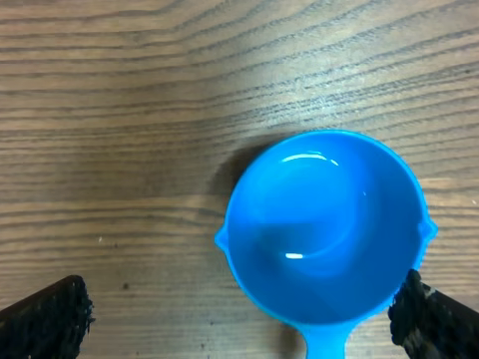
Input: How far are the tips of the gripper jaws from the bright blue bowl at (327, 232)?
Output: The bright blue bowl at (327, 232) sits 9.8 cm from the gripper's fingertips.
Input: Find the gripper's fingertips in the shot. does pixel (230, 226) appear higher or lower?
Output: In the shot, pixel (230, 226) appears higher than the gripper's fingertips.
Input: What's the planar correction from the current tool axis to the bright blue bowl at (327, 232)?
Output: The in-plane displacement from the gripper axis to the bright blue bowl at (327, 232) amounts to 4.6 cm right and 3.4 cm down.
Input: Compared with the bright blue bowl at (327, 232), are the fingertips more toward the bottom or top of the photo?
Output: The fingertips are nearer the bottom of the photo than the bright blue bowl at (327, 232).
